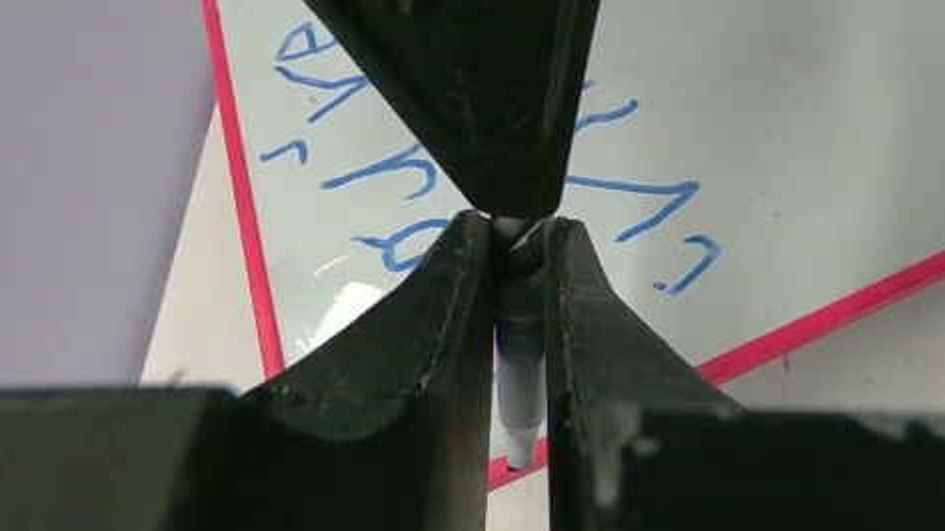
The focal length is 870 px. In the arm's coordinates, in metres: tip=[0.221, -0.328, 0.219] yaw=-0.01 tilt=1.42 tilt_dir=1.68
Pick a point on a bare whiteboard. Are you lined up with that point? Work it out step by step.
Bare whiteboard: pixel (860, 108)
Spot straight below the gripper: (796, 364)
Offset right in the image ≈ 0.019 m
Offset up in the image ≈ 0.083 m
Image right, in the arm's axes = (cos(yaw), sin(yaw)) = (cos(-0.01), sin(-0.01)) = (1.000, -0.010)
Image up, in the arm's axes = (-sin(yaw), cos(yaw)) = (0.010, 1.000)
Move = offset right × image right + offset up × image up = 0.019 × (1.000, -0.010) + 0.083 × (0.010, 1.000) = (0.020, 0.083) m
Goal = tip + move = (0.221, -0.328) + (0.020, 0.083) = (0.241, -0.245) m
Distance to move = √(0.020² + 0.083²) = 0.085 m
Lined up (within 0.02 m)? 0.085 ≥ 0.02, so no
